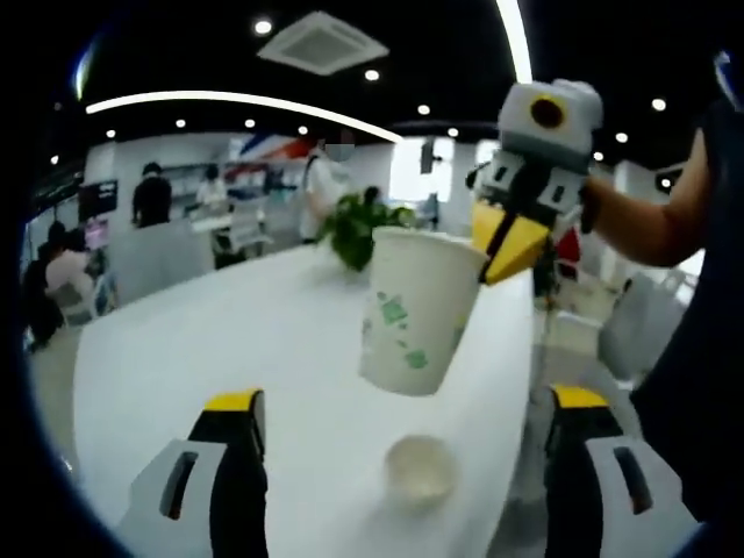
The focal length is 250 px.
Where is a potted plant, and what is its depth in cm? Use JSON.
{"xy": [364, 226], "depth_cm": 73.6}
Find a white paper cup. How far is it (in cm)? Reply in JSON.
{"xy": [416, 310], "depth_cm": 11.7}
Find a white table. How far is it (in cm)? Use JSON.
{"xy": [220, 349], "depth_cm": 44.8}
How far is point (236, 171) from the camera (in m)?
3.88
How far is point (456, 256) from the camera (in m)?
0.11
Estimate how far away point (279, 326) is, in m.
0.57
